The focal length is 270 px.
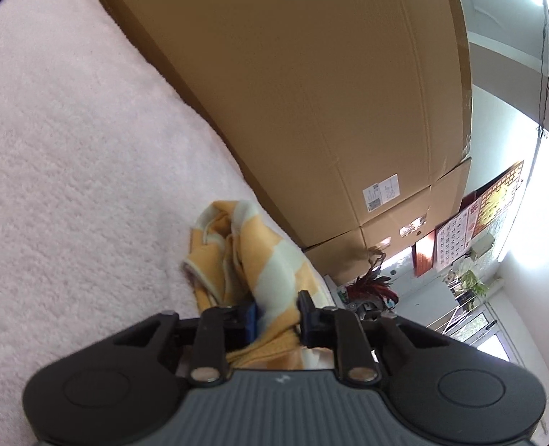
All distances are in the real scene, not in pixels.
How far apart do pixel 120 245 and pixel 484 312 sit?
2623 millimetres

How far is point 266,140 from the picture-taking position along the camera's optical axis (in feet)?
1.381

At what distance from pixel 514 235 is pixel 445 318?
2.645ft

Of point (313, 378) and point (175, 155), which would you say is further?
point (175, 155)

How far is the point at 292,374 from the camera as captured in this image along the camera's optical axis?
60 mm

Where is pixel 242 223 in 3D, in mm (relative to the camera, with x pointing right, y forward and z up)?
(-18, 148, 0)

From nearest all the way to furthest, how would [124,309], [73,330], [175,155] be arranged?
[73,330] → [124,309] → [175,155]

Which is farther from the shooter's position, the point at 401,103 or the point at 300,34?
the point at 401,103

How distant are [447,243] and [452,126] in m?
0.598

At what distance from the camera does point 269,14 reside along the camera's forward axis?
0.273 m

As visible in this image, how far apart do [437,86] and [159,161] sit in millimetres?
501

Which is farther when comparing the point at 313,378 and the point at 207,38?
the point at 207,38

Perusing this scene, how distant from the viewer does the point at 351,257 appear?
2.456ft

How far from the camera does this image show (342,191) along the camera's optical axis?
0.534 metres

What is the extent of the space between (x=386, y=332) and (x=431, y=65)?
1.636 feet

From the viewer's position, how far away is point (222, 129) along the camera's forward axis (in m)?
0.391

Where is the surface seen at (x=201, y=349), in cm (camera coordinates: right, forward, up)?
(-2.2, 7.0, -3.7)

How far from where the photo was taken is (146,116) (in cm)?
20.8

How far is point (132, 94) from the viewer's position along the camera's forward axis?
198 millimetres

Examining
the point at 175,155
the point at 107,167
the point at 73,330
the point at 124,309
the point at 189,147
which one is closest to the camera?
the point at 73,330

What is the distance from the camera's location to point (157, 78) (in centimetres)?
27.1

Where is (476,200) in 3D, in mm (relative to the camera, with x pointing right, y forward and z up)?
(752, 789, 91)

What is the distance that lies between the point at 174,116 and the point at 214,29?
0.134m
